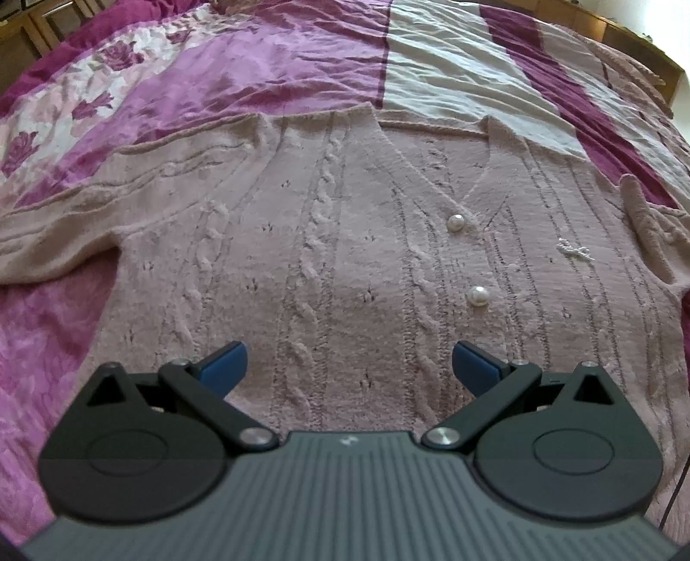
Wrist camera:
- farthest of the spot at pixel 428,82 and the spot at pixel 160,292: the spot at pixel 428,82
- the spot at pixel 428,82–the spot at pixel 160,292 distance: 44.0 centimeters
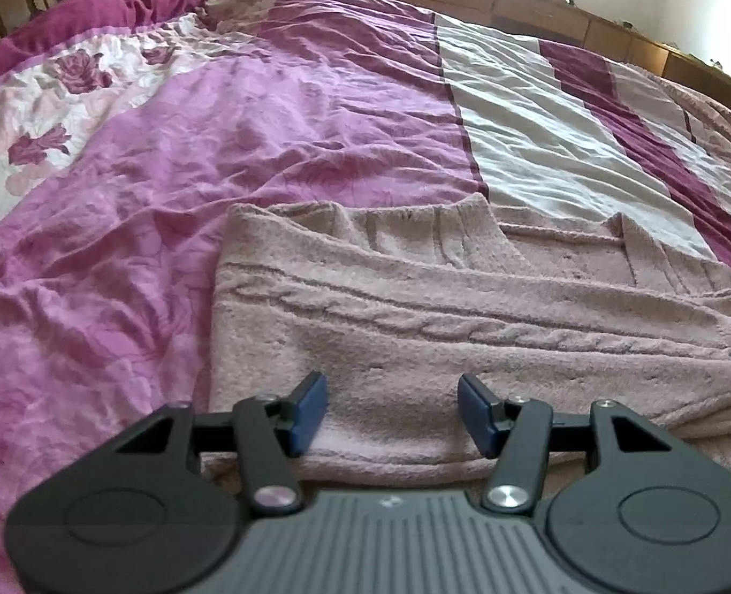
- farthest of the spot at pixel 470,297 and the spot at pixel 426,181: the spot at pixel 426,181
- the spot at pixel 454,199–the spot at pixel 426,181 distance: 3.6 centimeters
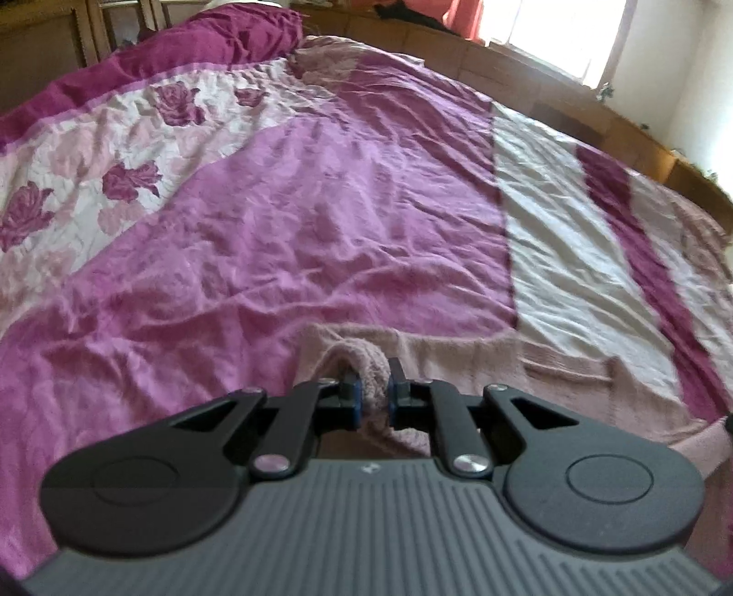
- farthest of the spot at pixel 419,217 and the spot at pixel 521,309: the spot at pixel 419,217
- the spot at pixel 521,309–the spot at pixel 559,101 distance: 219.4 centimeters
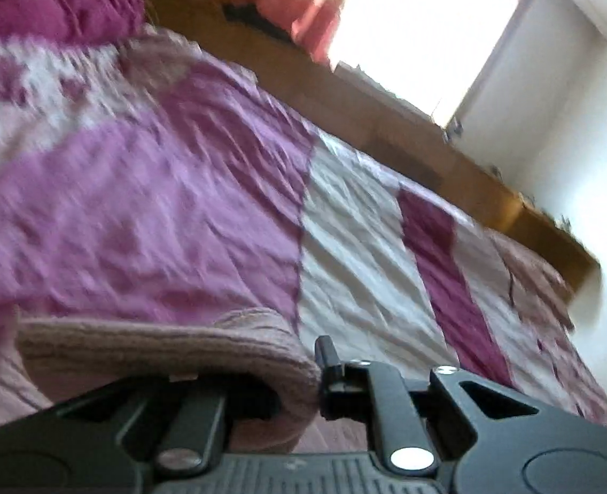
- farthest of the spot at pixel 235,28 and the spot at pixel 484,118: the spot at pixel 484,118
- the spot at pixel 476,271–the spot at pixel 431,122 distance: 199.5 centimeters
